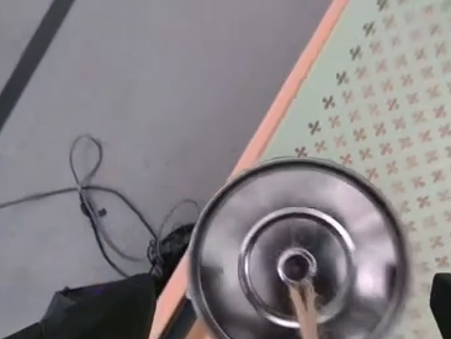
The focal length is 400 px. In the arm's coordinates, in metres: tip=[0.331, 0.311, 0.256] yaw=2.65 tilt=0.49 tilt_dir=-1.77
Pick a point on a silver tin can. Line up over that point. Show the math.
Silver tin can: at (297, 223)
Going straight down, the gripper lands at: (310, 283)
Gap right in the image ~ -0.001 m
Gap up in the image ~ 0.022 m
Image right, in the arm's axes = (cos(yaw), sin(yaw)) = (cos(2.65), sin(2.65)) = (-0.882, 0.472)
Image up, in the arm's axes = (-sin(yaw), cos(yaw)) = (-0.472, -0.882)
Move = gap right * image right + gap up * image up = -0.001 * (-0.882, 0.472) + 0.022 * (-0.472, -0.882) = (-0.010, -0.020) m
Goal = tip + move = (0.331, 0.311) + (-0.010, -0.020) = (0.321, 0.291) m
Length of the move = sqrt((-0.010)**2 + (-0.020)**2) = 0.022 m
Lined up to begin with (within 0.02 m)? 0.022 >= 0.02, so no
